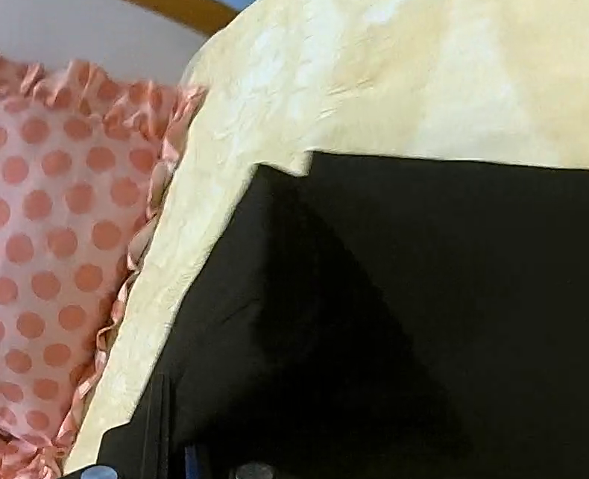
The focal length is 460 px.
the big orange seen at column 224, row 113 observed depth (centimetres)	not in this picture
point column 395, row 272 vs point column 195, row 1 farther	point column 195, row 1
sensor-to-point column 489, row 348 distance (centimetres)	11
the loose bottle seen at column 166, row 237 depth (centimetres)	not in view
